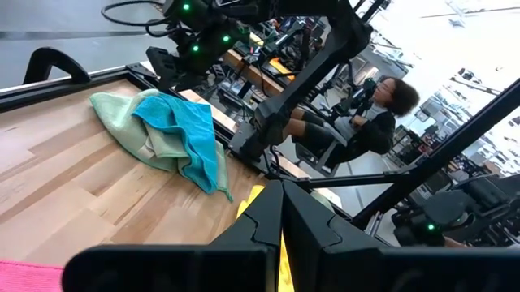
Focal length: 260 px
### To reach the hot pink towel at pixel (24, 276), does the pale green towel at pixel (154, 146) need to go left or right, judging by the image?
left

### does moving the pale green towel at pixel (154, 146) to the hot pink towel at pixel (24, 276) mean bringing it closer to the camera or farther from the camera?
closer

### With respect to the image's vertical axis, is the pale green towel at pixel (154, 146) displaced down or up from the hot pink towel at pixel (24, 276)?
up

